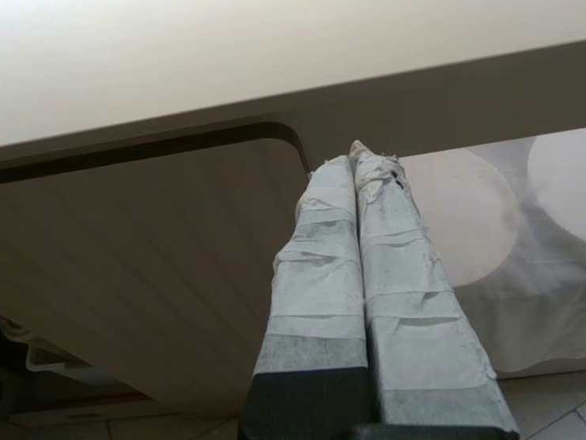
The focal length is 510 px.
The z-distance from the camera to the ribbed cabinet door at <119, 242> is 45.8 centimetres.
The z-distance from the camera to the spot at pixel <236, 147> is 35.4 centimetres.
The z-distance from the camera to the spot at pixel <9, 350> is 114.9 centimetres.
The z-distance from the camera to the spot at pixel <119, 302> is 57.2 centimetres.
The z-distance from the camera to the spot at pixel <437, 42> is 31.8 centimetres.
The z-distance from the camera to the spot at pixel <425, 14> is 33.6 centimetres.
